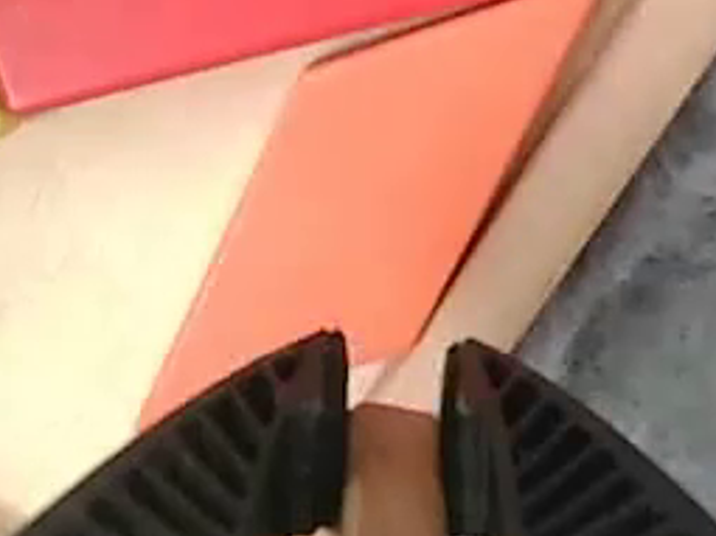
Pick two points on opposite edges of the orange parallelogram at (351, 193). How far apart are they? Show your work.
Physical span ≈ 2.6 cm
Endpoints: (263, 152), (469, 248)
Span in pixels = √((469 - 263)² + (248 - 152)²) = 227 px
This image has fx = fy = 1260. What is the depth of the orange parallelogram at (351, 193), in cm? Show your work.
Depth = focal length × physical span / span in pixels = 1260 × 2.6 / 227 = 14.4 cm
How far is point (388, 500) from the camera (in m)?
0.116
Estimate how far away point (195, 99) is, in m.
0.147
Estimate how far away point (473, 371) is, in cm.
12.5
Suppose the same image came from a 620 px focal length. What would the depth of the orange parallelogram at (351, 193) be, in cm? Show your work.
Depth = focal length × physical span / span in pixels = 620 × 2.6 / 227 = 7.1 cm
